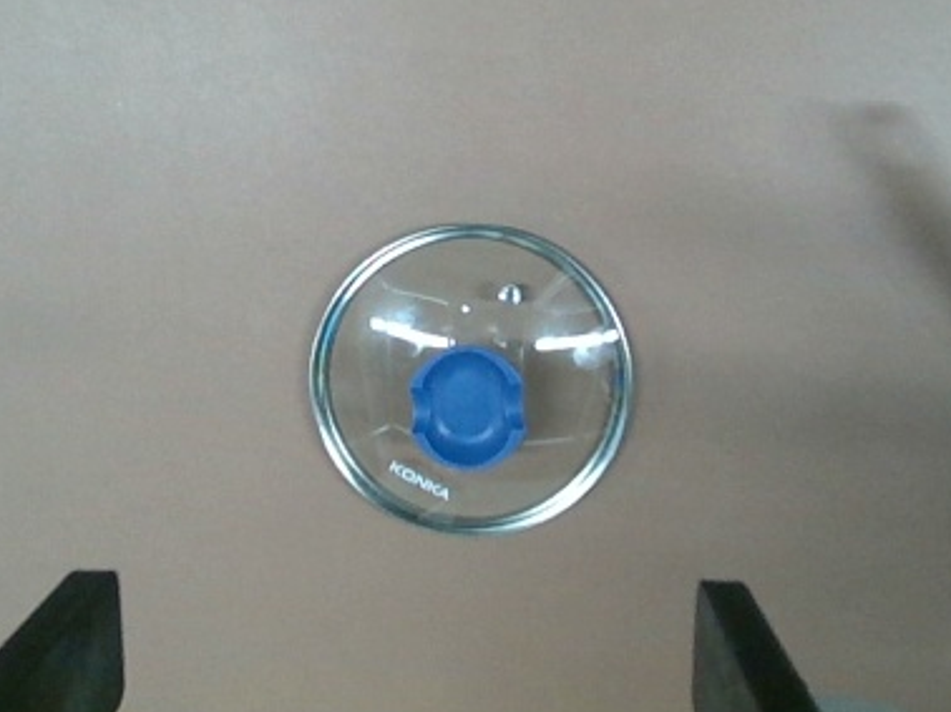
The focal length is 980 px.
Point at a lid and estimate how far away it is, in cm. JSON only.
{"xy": [469, 383], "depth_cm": 47.5}
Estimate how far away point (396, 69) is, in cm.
51.3
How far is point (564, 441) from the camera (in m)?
0.537
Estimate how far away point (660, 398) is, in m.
0.534
